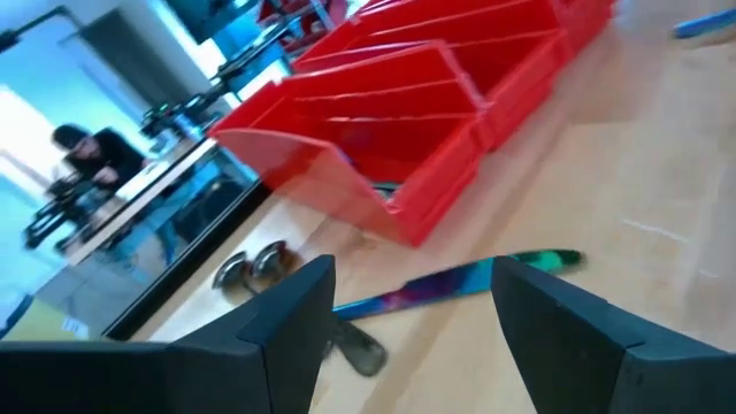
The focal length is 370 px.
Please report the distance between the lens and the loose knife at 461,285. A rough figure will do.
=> Looking through the camera, the loose knife at 461,285 is about 0.22 metres away.
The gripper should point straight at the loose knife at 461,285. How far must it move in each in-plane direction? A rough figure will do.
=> Depth aside, aligning with the loose knife at 461,285 needs a move of 0.04 metres to the right and 0.06 metres down.
